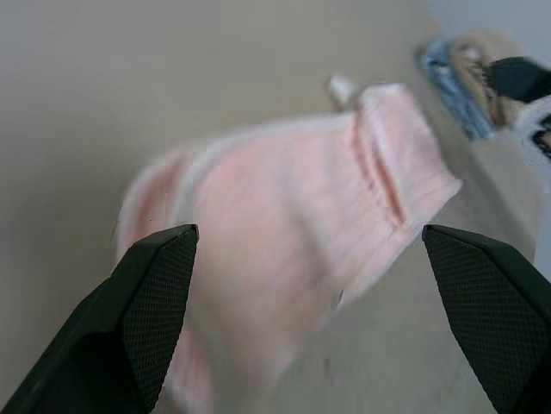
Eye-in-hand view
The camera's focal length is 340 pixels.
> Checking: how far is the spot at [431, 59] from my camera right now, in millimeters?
approximately 458 millimeters
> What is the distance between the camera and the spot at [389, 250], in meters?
approximately 0.239 meters
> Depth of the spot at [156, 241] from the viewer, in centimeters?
approximately 8.2 centimeters
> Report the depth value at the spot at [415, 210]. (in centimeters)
approximately 27.6 centimeters
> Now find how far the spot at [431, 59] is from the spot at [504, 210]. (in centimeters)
approximately 22.3 centimeters
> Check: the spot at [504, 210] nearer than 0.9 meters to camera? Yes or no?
yes
